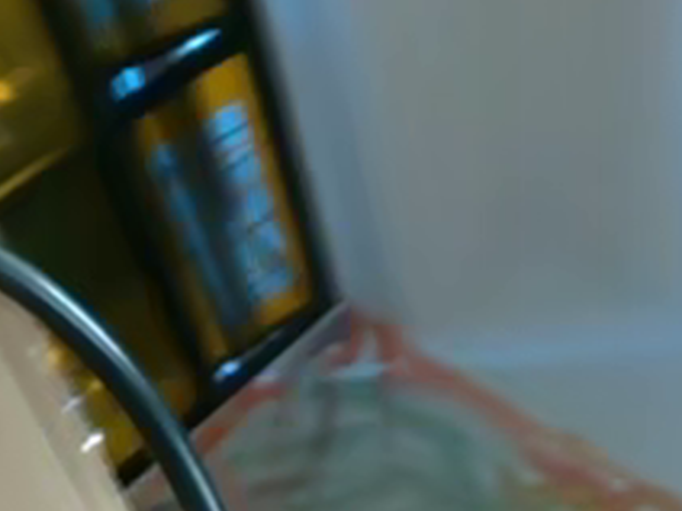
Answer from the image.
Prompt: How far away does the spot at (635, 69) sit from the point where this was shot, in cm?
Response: 232.9 centimeters

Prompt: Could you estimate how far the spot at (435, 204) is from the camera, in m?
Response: 2.955 meters

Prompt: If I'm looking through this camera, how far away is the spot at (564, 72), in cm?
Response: 243.8 centimeters

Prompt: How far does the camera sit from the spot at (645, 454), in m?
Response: 2.844 meters

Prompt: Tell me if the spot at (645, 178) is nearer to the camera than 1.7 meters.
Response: No

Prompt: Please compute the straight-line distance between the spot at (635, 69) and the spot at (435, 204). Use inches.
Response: 30.5 inches

